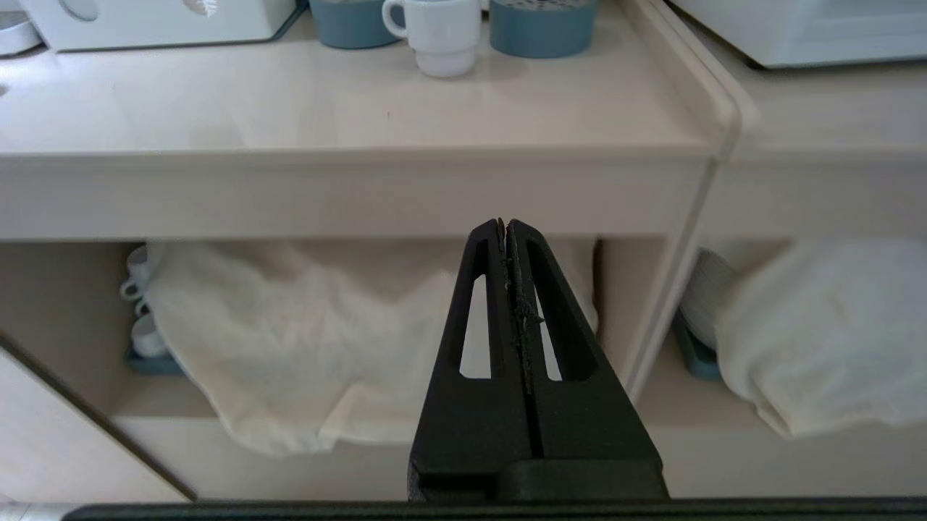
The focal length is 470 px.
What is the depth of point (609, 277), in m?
0.67
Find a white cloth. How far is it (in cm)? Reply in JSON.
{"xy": [300, 320], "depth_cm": 71.5}
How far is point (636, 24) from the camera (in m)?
0.55
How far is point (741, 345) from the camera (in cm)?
68.8
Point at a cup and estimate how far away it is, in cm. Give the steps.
Position in the image: (149, 344)
Opposite edges: (137, 320), (155, 356)
Span in pixels = sqrt((155 - 137)^2 + (356 - 320)^2) = 40 px
Real span: about 6.9 cm
Distance from the camera = focal length * real span / span in pixels = 470 * 6.9 / 40 = 81.1 cm
